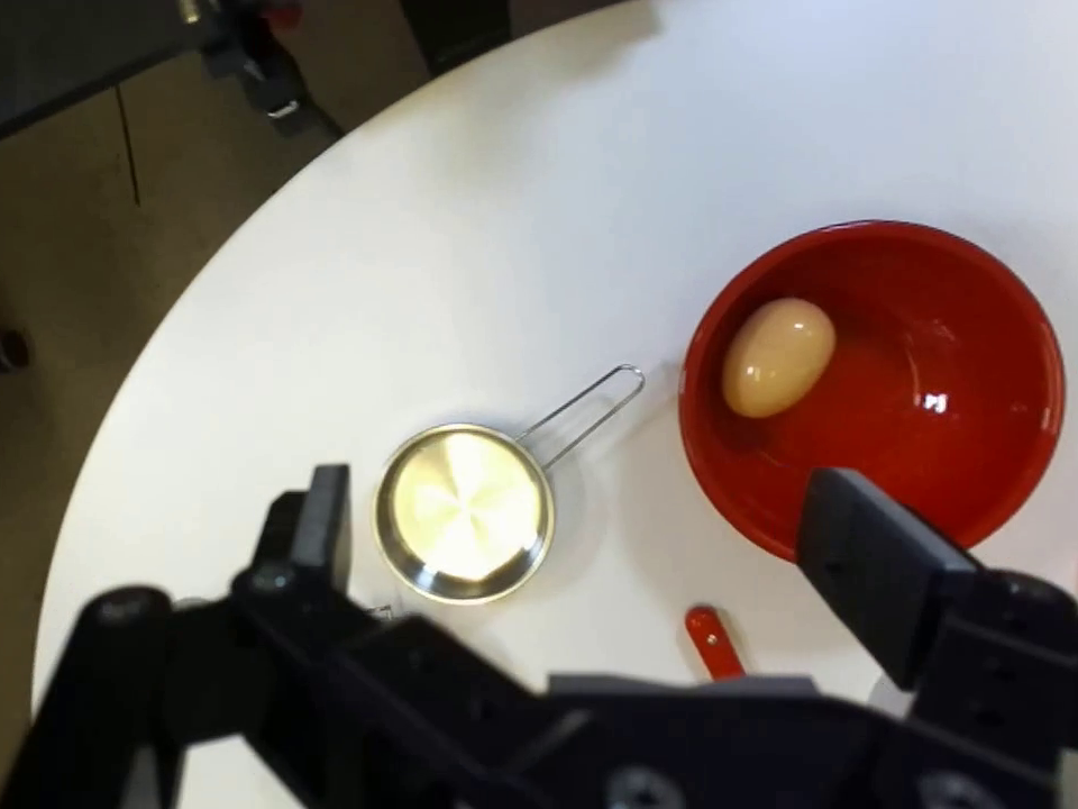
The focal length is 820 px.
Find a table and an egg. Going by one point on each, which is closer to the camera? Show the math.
Table: pixel (372, 305), depth: about 47.9 cm
Egg: pixel (779, 356), depth: about 41.6 cm
Comparison: 41.6 < 47.9
Answer: egg
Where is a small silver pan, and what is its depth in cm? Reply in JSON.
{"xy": [467, 511], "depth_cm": 47.6}
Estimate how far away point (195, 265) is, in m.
1.333
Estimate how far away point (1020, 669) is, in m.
0.092
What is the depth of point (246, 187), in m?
1.308
